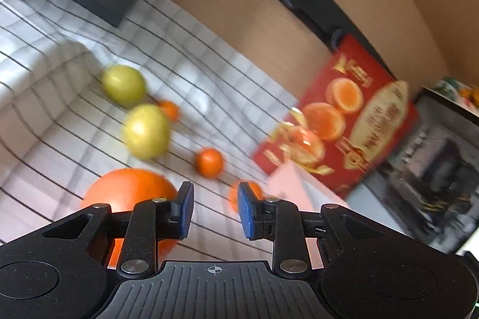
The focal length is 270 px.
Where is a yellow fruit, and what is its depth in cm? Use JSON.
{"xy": [146, 126], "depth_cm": 29.7}
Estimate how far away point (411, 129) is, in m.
0.552
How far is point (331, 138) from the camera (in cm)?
52.8
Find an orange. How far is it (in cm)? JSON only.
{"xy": [208, 159], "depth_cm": 36.9}
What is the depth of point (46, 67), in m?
0.265
